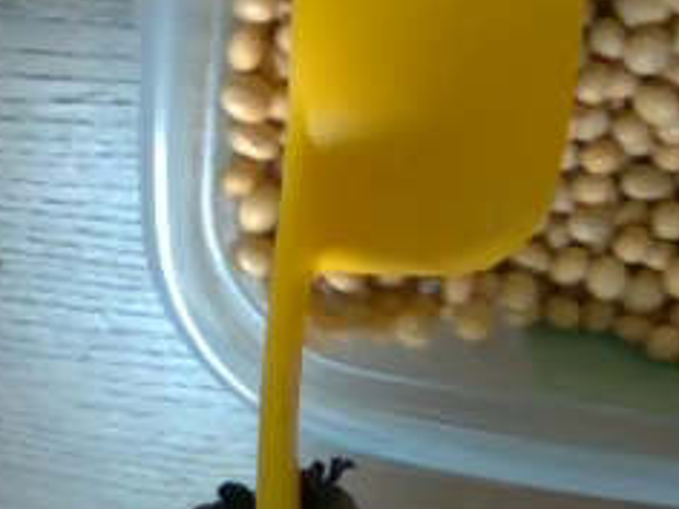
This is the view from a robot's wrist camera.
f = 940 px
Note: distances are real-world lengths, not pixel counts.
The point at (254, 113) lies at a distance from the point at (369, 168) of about three centimetres.
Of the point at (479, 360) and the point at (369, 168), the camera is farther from the point at (479, 360).
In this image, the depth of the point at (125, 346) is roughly twenty-four centimetres.
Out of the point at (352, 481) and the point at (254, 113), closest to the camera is the point at (254, 113).
